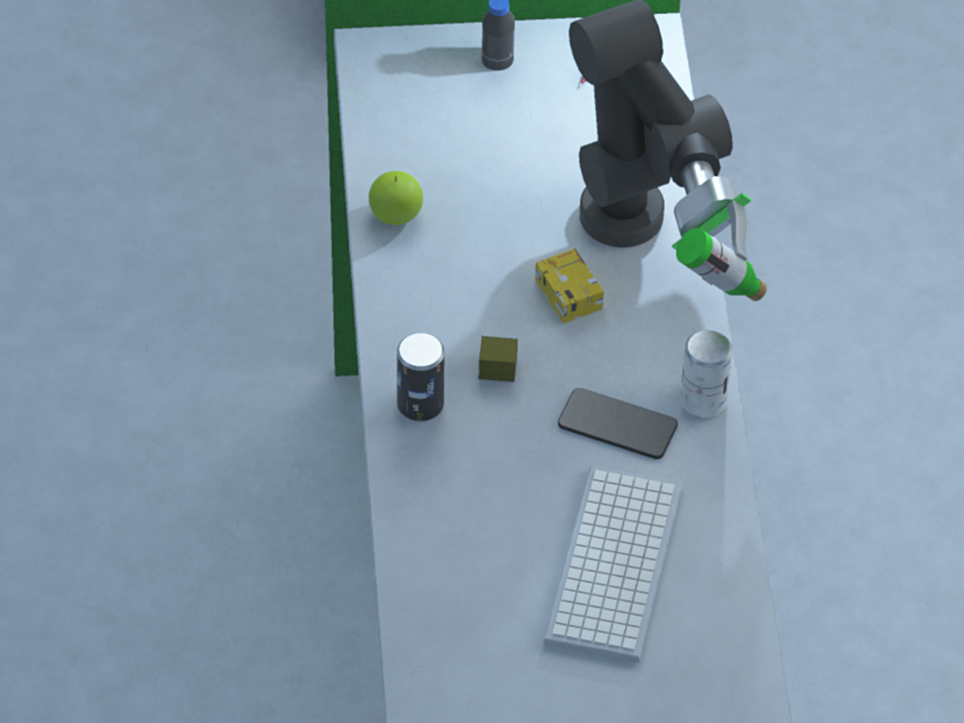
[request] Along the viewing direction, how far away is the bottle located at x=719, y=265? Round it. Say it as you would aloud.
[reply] five hundred two centimetres
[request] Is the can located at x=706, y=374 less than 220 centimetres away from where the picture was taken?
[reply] no
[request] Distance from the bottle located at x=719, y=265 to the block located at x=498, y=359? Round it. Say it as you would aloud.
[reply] thirty-five centimetres
